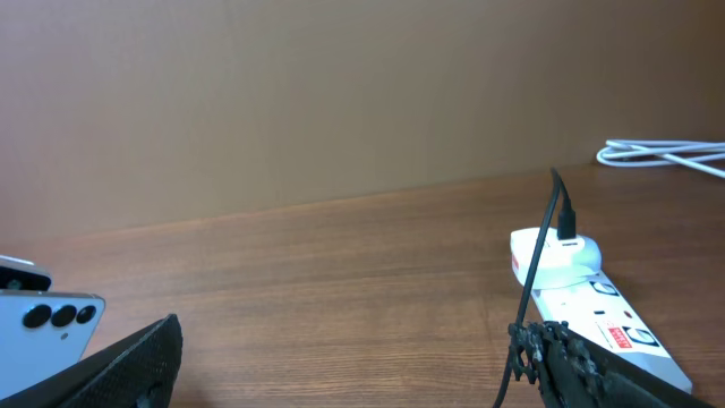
To carry the small red marking at (x=617, y=333) over to the phone at (x=49, y=321), should the arm head toward the left side of the frame?
Yes
Imagine a barrier running down the left edge of the frame. Which would be nearer to it sideways, the phone at (x=49, y=321) or the small red marking at (x=617, y=333)?
The phone
